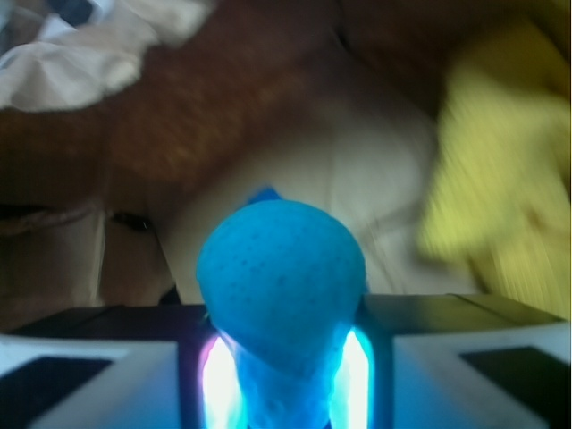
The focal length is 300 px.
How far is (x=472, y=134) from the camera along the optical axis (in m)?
0.10

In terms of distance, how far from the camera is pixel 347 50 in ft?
0.47

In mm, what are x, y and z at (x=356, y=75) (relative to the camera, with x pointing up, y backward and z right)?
(71, -143, 41)

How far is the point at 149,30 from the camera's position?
6.3 cm

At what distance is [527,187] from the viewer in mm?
81

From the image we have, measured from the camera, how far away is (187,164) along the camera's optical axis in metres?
0.17

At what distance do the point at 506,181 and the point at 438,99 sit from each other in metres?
0.06

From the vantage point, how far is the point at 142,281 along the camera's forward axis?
14.8 cm

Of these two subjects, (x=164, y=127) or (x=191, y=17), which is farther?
(x=164, y=127)

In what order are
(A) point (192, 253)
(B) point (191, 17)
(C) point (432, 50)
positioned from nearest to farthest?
(B) point (191, 17)
(C) point (432, 50)
(A) point (192, 253)

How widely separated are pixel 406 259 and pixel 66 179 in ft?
0.45

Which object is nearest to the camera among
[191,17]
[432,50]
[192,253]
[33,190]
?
[191,17]

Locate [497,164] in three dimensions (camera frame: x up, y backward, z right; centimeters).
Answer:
(1.7, -8.8, 7.1)

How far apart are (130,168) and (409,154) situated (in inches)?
5.28

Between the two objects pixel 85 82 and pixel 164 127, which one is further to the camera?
pixel 164 127

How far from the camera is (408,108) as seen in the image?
13.1cm

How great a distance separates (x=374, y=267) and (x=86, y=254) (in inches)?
4.52

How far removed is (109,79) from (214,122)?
3.61 inches

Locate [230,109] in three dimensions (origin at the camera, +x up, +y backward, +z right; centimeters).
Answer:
(5.7, -15.1, -2.2)

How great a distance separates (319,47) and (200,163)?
86mm

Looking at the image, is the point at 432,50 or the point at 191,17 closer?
the point at 191,17

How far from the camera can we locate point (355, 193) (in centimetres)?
13.5

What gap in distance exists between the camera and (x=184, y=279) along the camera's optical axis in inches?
6.12
